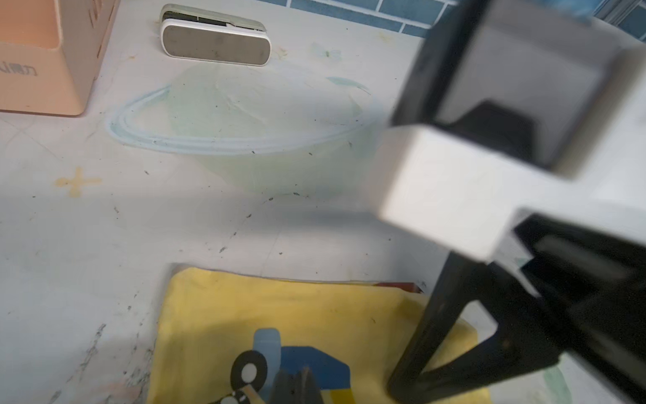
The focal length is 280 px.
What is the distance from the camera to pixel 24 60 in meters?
0.151

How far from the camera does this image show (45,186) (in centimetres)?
15.2

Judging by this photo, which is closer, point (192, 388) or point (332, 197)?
point (192, 388)

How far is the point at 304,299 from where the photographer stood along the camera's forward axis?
16.3 cm

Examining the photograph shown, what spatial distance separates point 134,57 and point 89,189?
0.149m

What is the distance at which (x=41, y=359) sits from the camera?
109mm

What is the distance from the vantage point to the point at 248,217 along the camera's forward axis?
188mm

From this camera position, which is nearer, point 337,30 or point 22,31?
point 22,31

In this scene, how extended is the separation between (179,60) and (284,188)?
0.559 ft

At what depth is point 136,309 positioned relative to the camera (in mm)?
133

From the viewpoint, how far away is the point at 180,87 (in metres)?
0.243

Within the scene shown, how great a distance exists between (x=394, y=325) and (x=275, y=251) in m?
0.083

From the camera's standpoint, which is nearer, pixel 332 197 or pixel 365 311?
pixel 365 311

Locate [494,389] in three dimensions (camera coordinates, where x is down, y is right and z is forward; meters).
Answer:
(0.105, 0.101, 0.177)

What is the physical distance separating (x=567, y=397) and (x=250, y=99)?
1.028ft

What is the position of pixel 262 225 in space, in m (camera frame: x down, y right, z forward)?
(0.016, -0.042, 0.188)

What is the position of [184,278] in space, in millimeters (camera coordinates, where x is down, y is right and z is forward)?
(39, -76, 146)

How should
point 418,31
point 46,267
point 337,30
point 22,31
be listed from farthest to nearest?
point 418,31, point 337,30, point 22,31, point 46,267

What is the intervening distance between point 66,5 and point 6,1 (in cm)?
5.7

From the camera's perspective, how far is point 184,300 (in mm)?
140

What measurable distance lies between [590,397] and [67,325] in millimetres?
311

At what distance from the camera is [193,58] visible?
27.3cm

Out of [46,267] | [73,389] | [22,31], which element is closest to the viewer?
[73,389]
